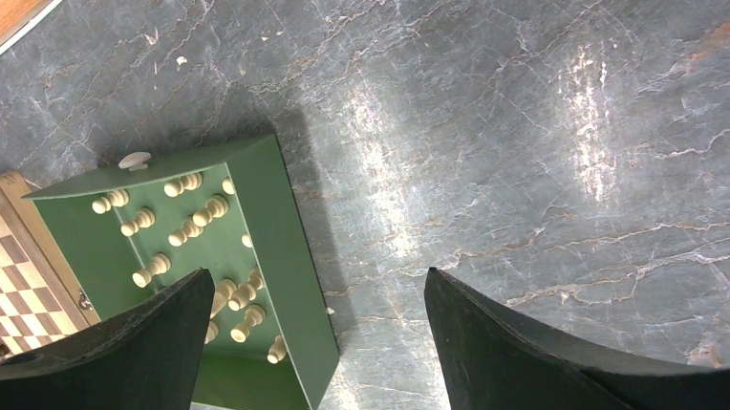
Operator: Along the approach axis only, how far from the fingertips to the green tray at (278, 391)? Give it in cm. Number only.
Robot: 2.7
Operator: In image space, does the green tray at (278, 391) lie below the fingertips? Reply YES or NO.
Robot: YES
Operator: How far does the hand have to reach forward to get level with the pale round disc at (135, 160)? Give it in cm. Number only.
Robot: 12.5
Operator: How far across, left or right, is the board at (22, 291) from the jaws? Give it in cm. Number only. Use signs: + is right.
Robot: -32.6
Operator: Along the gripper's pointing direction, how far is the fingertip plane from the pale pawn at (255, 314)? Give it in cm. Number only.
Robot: 8.0
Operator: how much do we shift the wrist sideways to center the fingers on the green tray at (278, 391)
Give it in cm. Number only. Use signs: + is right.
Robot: -3.3
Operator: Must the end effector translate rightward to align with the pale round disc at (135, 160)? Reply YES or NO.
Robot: NO
